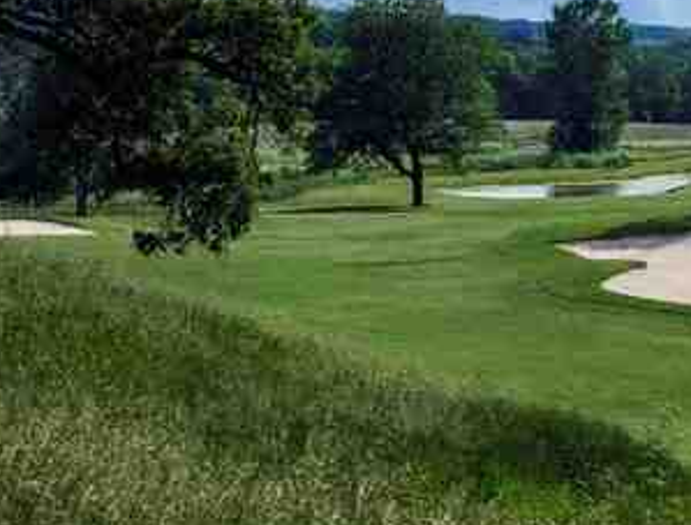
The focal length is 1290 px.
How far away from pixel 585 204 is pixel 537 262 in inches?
938

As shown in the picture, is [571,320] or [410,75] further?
[410,75]

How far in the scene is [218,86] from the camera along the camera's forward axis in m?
18.8

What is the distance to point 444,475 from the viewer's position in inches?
548

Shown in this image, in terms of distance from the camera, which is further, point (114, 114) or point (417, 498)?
point (114, 114)

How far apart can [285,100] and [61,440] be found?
26.8ft

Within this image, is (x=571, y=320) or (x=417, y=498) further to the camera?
(x=571, y=320)

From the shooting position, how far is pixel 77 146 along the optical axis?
60.5 ft

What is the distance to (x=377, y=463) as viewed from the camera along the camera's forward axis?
1324cm

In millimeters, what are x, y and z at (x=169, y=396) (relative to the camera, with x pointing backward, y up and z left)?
(-15229, -1543, 2007)

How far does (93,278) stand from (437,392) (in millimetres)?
6881

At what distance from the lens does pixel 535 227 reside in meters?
45.7

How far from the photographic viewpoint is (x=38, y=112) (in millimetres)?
18779

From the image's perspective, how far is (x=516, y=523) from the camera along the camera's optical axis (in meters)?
9.79

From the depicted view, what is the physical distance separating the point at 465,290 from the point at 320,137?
4873cm

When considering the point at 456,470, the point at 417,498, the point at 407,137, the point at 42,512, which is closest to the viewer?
the point at 42,512

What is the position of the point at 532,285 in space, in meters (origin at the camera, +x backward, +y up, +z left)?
(-32.75, -0.60, -4.80)

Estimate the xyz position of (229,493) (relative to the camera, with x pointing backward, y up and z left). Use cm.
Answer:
(-904, -159, 78)

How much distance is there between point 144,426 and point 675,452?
7147 millimetres

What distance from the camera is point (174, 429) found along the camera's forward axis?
1331 centimetres

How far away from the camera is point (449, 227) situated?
50145 millimetres

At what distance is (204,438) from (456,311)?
1641 centimetres

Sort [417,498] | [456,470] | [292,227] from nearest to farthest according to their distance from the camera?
[417,498] < [456,470] < [292,227]
